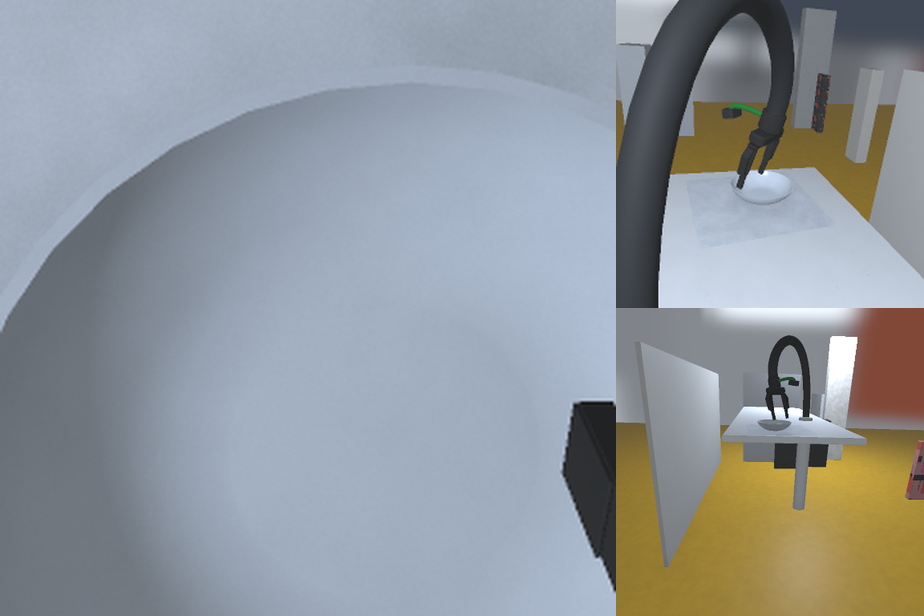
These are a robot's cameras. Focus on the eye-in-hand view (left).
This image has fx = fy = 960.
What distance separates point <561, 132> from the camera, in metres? 0.173 m.
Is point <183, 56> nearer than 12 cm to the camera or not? No.
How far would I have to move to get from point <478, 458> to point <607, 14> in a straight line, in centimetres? 10.0 cm.
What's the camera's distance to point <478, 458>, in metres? 0.217 m.
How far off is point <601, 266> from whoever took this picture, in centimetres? 19.7 cm.
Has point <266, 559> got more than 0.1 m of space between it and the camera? Yes.
